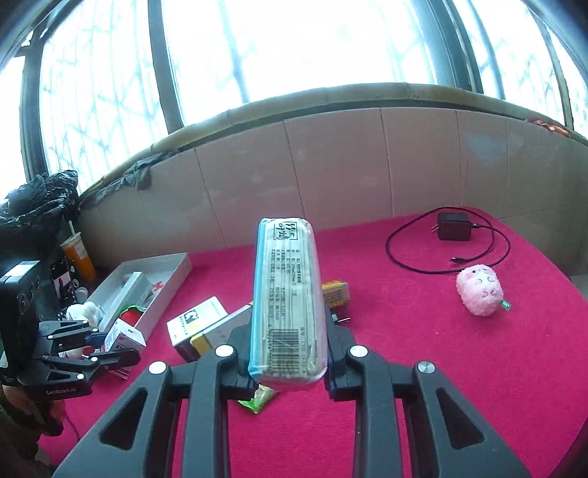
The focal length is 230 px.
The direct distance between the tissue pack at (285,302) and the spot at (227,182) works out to 434 mm.
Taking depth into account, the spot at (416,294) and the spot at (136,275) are 479 mm apart.
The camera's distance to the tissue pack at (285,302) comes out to 83 mm.
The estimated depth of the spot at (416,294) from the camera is 272 mm.
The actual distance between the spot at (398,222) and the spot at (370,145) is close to 175 mm.
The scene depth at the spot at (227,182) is 461 mm.
